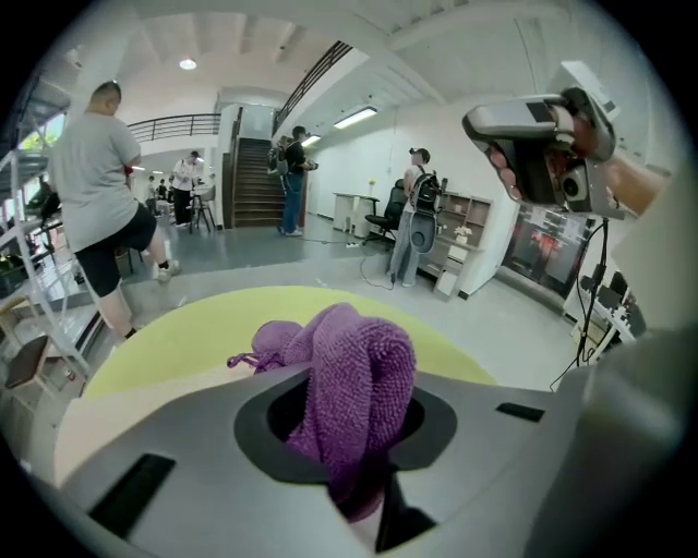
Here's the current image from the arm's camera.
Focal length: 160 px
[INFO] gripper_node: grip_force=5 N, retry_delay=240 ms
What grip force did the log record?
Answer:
The log recorded a grip force of 5 N.
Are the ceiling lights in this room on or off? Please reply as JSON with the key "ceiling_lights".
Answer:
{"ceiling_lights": "on"}
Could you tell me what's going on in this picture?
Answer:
A gripper holds a bunched purple textured fabric item over a round yellow-green surface, while several people stand around a bright, open room with a staircase and another handheld device is held up at the right.
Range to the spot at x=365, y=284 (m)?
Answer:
1.96 m
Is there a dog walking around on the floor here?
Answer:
No, there is no dog in view.
